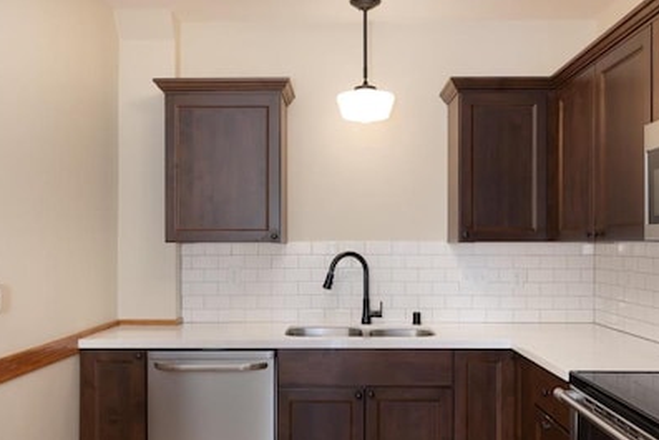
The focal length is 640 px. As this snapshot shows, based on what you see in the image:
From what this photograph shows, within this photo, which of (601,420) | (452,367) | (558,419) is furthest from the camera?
(452,367)

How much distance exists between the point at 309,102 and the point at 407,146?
61 centimetres

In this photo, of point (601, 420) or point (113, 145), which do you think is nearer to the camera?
point (601, 420)

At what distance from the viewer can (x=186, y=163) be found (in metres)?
3.29

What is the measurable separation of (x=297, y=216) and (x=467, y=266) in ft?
3.30

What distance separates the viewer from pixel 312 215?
144 inches

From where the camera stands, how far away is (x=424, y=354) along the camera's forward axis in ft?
9.65

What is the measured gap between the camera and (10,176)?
2387 mm

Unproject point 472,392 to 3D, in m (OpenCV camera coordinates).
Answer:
(0.66, 0.80, 2.93)

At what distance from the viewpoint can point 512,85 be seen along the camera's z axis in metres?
3.28

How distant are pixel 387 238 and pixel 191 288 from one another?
114cm

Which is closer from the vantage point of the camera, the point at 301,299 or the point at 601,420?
the point at 601,420

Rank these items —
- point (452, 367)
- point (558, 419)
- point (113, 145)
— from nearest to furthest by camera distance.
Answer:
point (558, 419), point (452, 367), point (113, 145)

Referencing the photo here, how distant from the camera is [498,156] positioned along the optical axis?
10.8 ft

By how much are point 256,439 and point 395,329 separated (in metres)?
0.98

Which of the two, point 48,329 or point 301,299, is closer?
point 48,329

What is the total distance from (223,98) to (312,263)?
102cm

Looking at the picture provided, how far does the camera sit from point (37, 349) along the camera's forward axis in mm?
2569

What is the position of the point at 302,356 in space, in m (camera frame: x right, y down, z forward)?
(-0.12, 0.64, 2.96)

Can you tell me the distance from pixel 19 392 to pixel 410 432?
1.68m

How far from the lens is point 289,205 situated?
3.66 m

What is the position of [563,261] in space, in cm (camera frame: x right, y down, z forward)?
(132, 24, 359)

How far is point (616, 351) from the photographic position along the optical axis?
103 inches
